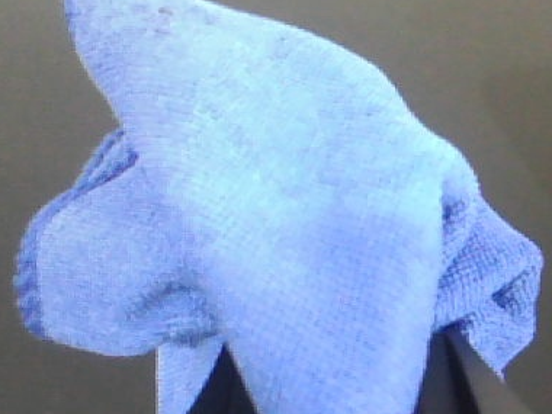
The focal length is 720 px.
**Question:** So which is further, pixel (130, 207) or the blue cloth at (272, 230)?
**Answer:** pixel (130, 207)

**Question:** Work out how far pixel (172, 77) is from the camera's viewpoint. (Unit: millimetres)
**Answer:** 116 millimetres

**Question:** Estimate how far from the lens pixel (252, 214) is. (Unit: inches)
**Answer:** 4.2 inches

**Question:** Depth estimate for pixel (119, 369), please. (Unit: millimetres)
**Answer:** 340 millimetres

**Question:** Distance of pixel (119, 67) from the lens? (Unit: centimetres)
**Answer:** 12.1 centimetres

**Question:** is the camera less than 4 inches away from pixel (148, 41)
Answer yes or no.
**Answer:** no

